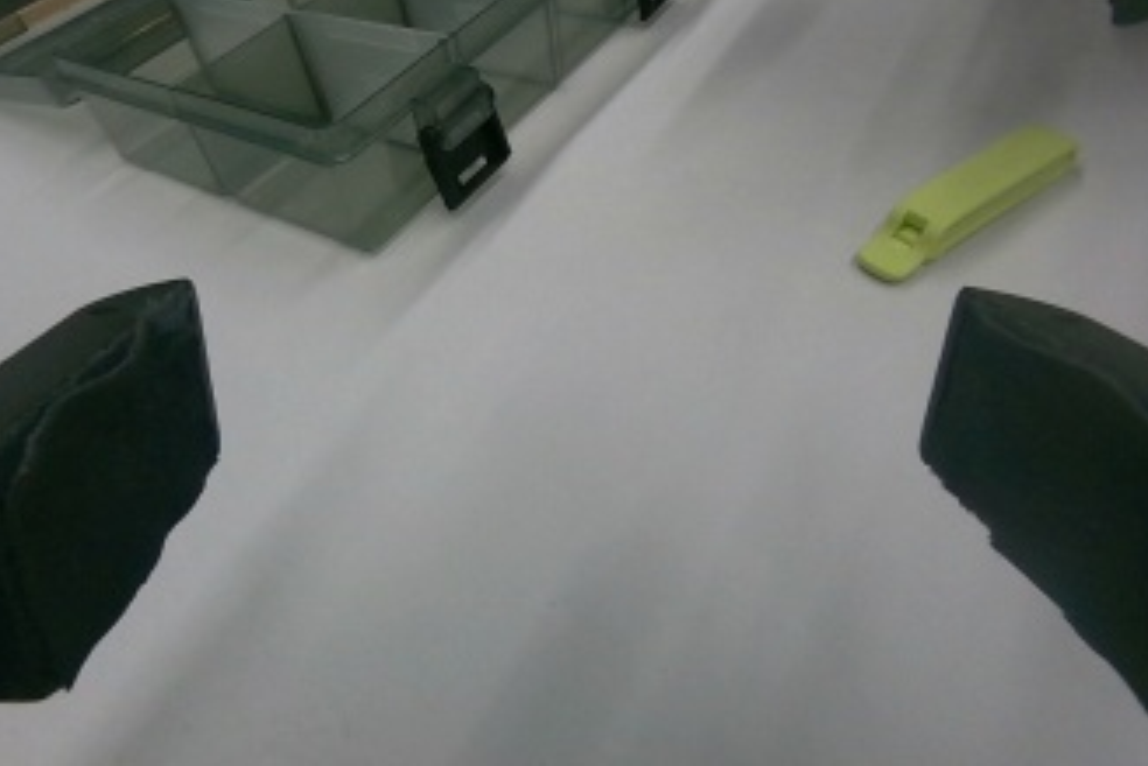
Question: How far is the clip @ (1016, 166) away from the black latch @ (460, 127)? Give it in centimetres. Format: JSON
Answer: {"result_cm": 13.9}

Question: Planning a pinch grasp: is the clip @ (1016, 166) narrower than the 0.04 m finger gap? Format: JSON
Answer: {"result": true}

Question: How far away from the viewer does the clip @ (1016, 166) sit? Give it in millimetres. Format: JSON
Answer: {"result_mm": 183}

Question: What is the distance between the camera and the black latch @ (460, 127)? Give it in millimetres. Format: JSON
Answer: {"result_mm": 204}

